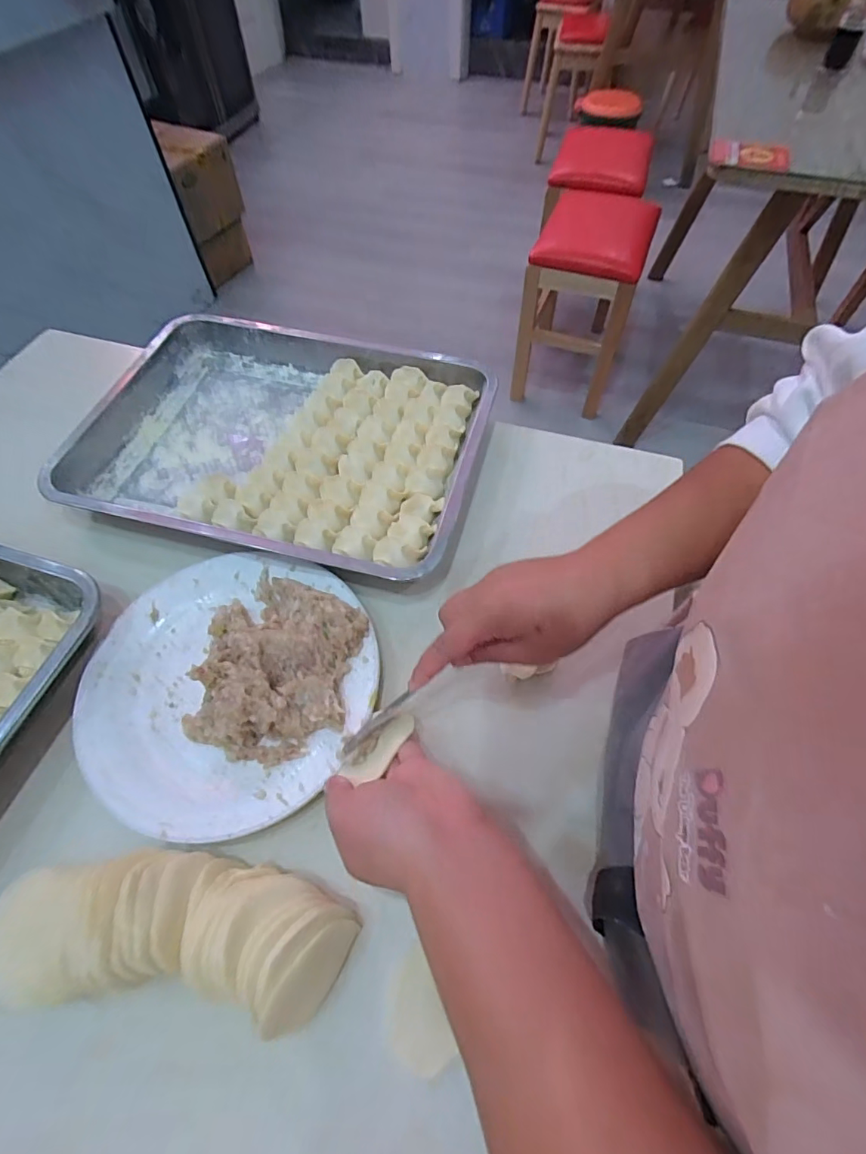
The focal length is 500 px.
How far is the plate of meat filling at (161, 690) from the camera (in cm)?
38.9
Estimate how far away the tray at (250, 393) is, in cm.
52.0
